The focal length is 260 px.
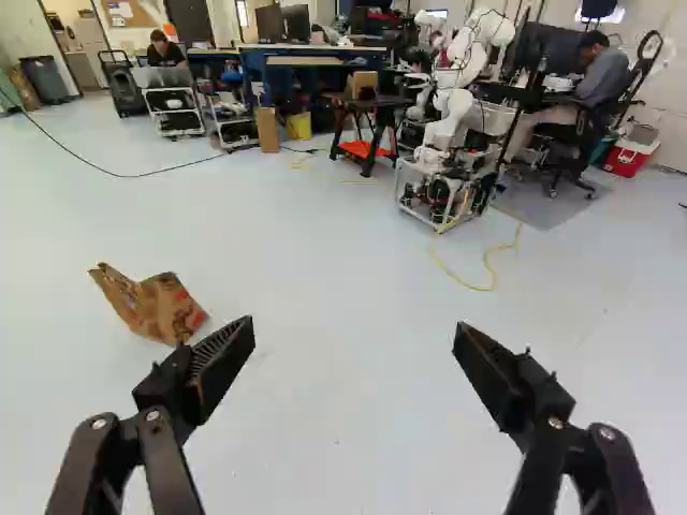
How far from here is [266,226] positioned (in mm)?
1944

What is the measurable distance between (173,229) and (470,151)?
2.19m

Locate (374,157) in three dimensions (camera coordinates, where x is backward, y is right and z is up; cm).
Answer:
(-263.3, 21.9, 114.0)

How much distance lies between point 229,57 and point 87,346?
576.3 cm

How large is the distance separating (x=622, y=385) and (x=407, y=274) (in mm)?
1083

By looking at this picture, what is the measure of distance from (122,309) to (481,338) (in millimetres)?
1492

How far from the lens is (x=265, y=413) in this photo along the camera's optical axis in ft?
3.16

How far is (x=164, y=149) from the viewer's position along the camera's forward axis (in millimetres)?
3250

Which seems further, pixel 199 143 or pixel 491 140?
pixel 199 143

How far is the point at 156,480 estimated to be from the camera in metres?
0.08

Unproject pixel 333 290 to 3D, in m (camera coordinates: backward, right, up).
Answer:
(-1.460, -0.110, -0.124)

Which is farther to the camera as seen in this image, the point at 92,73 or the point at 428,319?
the point at 92,73

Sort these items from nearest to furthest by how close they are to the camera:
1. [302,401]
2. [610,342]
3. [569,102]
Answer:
[302,401], [610,342], [569,102]

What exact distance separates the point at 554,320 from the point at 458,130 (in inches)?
52.51

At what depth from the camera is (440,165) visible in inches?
65.53

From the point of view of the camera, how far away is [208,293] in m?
1.42

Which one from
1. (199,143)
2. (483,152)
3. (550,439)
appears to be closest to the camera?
(550,439)

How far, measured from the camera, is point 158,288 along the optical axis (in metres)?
1.04

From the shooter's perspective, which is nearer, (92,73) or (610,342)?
(610,342)

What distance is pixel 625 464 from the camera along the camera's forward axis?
86mm

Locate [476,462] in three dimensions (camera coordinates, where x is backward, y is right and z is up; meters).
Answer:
(-0.864, 0.421, -0.664)

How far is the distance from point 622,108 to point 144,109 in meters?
7.00

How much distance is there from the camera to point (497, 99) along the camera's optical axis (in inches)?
86.45
